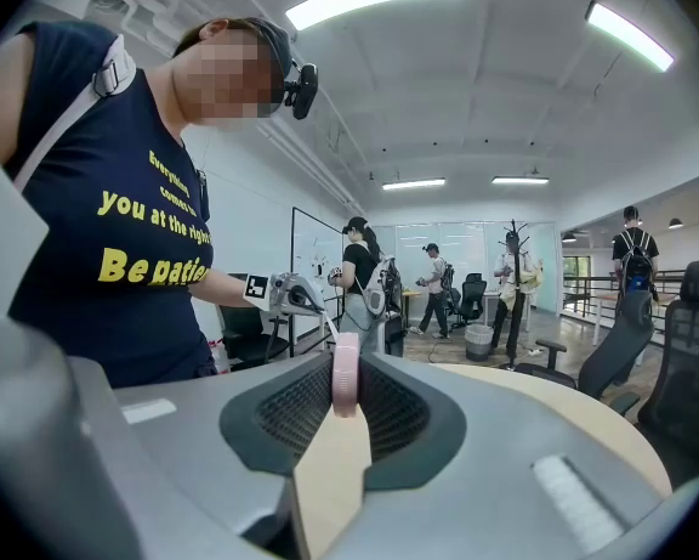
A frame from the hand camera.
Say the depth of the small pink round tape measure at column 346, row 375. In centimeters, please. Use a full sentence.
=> The small pink round tape measure at column 346, row 375 has a depth from the camera of 10.1 cm.
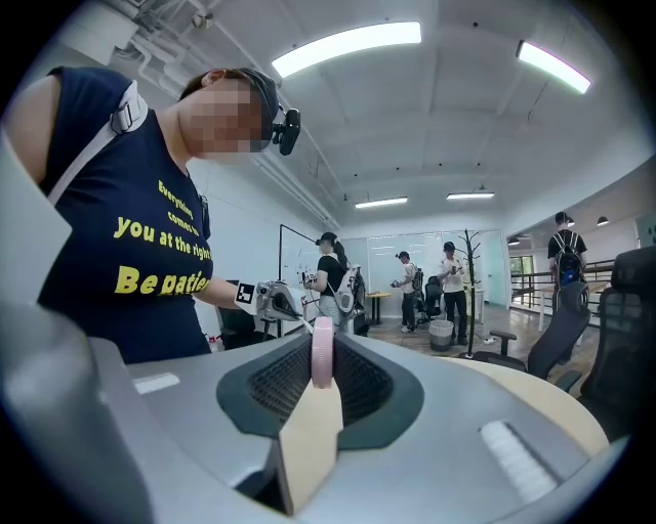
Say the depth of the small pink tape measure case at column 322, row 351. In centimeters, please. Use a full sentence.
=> The small pink tape measure case at column 322, row 351 has a depth from the camera of 9.6 cm.
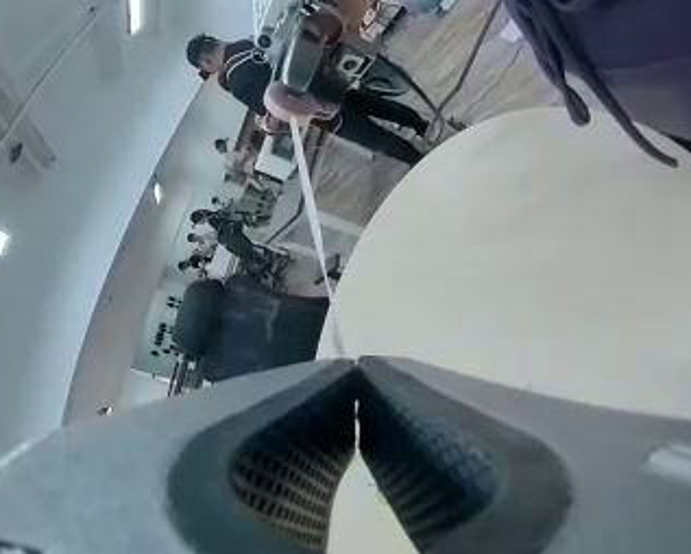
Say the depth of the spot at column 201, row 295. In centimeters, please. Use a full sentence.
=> The spot at column 201, row 295 has a depth from the camera of 144.2 cm.
